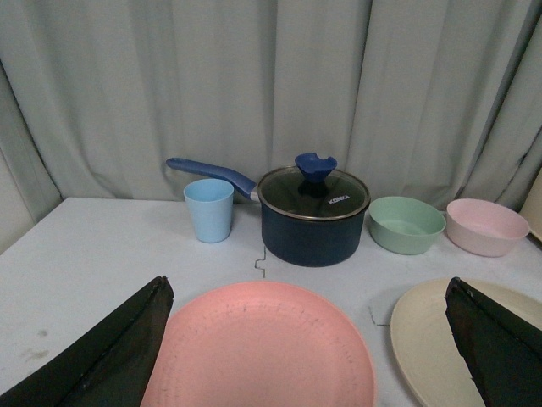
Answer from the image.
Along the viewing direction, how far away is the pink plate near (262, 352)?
It's about 15 inches away.
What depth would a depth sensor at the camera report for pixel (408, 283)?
Around 19 inches.
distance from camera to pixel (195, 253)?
Pixel (195, 253) sits about 21 inches away.
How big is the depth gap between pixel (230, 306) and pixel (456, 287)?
13 inches, approximately.
